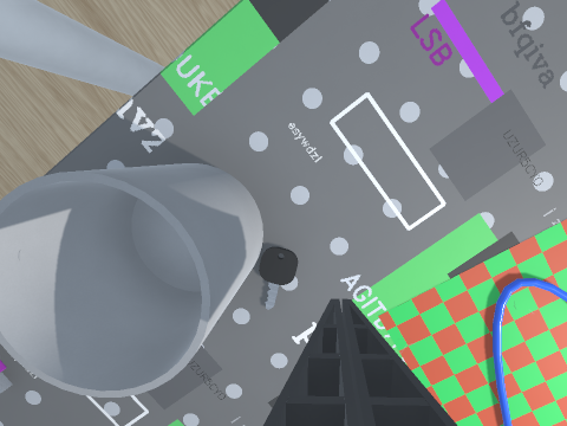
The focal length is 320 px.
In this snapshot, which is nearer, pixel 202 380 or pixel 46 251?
pixel 46 251

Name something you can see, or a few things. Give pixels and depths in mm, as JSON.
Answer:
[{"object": "mug", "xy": [112, 271], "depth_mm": 191}, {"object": "key", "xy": [277, 270], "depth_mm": 205}]

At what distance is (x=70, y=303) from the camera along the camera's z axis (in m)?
0.16

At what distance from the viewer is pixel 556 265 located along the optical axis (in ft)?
0.59

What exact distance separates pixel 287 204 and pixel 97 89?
48.93 inches

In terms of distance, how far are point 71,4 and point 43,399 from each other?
1.32 metres

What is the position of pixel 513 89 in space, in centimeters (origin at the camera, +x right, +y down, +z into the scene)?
(13.2, -7.0, 16.8)

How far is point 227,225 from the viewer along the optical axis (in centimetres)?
14.6

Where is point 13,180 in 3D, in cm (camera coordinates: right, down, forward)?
(-97.0, -11.8, 129.5)

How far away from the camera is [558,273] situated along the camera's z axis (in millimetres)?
182

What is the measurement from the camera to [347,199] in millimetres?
193

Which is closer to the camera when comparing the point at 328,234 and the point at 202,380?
the point at 328,234

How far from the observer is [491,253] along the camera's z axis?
7.31 inches

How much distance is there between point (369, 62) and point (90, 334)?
0.20 metres

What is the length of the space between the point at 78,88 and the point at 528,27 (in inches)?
53.68

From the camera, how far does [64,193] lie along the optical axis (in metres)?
0.14

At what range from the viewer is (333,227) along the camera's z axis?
7.79 inches

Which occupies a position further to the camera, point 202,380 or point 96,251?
point 202,380
